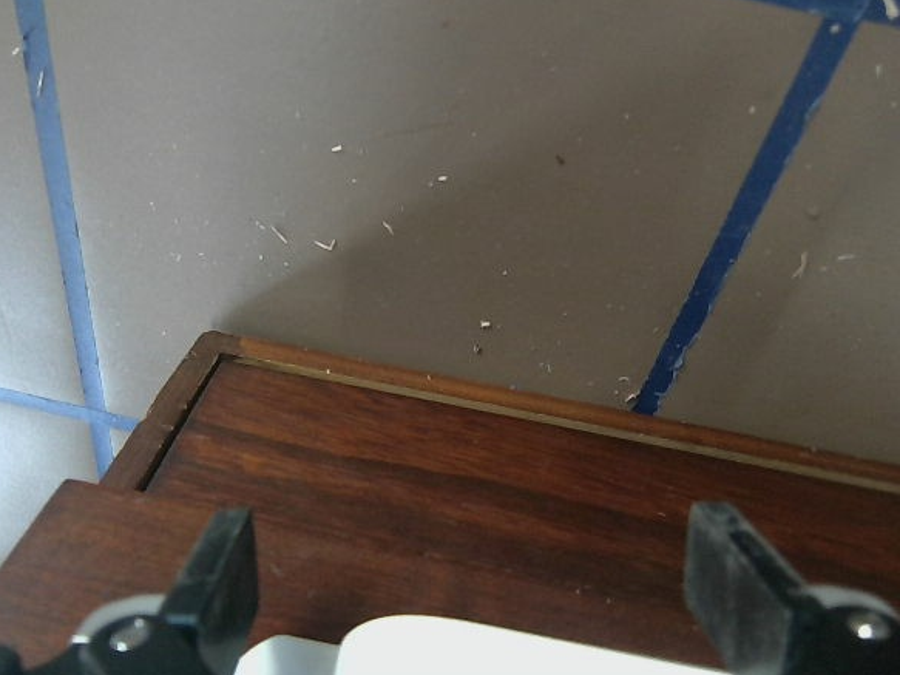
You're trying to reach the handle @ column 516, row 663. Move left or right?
Right

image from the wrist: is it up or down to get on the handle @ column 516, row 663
Down

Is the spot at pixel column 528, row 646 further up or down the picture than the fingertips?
Down

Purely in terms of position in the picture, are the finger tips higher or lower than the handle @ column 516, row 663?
Higher

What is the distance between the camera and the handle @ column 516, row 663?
About 17.6 cm

